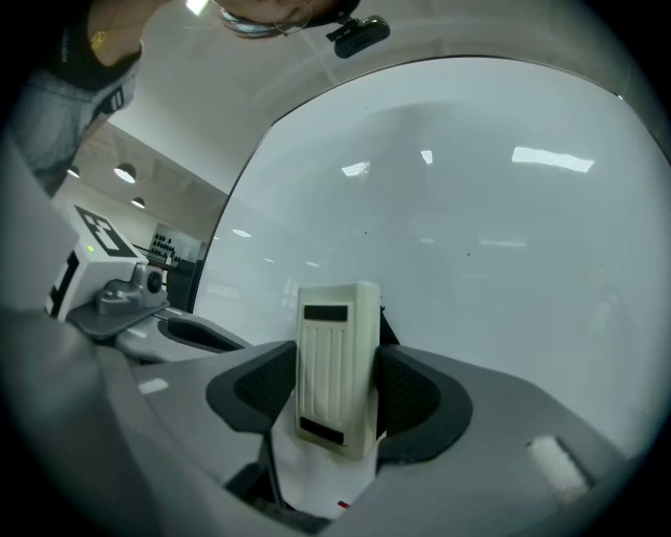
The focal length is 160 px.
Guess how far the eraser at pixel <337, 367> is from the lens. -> About 8.0 cm.
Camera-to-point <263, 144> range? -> About 45.3 cm.
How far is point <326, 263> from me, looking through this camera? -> About 18.2 cm.
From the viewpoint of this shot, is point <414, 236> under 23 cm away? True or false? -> True.
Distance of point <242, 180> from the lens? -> About 42.9 cm.
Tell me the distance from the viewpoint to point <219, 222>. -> About 42.8 cm.
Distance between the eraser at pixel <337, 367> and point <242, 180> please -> About 56.3 cm.
